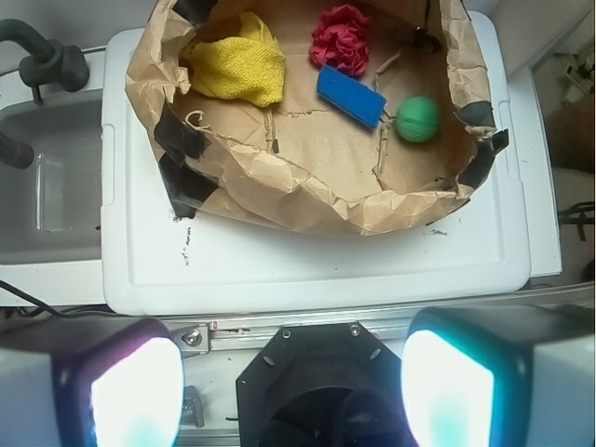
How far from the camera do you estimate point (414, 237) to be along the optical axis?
302 millimetres

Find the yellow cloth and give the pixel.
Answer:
(238,68)

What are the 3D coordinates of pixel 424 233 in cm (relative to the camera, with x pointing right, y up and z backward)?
(14.0, -0.5, -30.2)

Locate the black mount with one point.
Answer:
(317, 372)

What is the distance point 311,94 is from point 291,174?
160 millimetres

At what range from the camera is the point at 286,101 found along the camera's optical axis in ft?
0.99

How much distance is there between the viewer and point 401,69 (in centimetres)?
29.6

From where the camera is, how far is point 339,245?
30.2 cm

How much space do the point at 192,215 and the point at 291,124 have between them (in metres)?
0.13

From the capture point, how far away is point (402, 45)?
0.967 ft

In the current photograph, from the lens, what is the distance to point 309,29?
0.30 meters

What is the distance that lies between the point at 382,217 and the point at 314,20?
0.747ft

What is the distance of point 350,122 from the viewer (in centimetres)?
29.9

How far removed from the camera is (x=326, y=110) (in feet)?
0.99

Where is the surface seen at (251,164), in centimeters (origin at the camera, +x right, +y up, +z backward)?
(-1.9, 3.8, -18.3)
